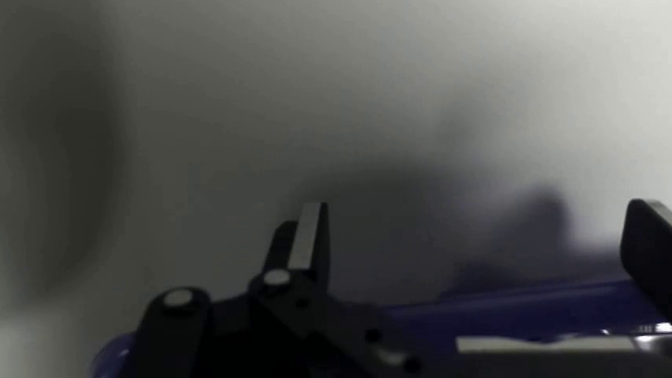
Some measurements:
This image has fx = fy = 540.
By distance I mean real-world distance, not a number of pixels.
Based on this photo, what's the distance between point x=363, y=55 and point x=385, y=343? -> Point x=385, y=343 lies at a distance from point x=363, y=55 of about 10.6 cm.
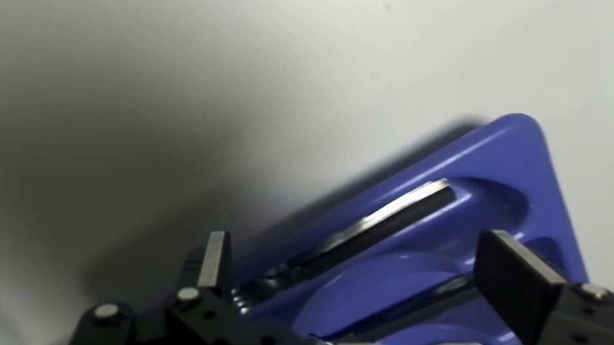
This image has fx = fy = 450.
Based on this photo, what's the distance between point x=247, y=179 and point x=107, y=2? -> Point x=107, y=2 lies at a distance from point x=247, y=179 of about 12.6 cm.
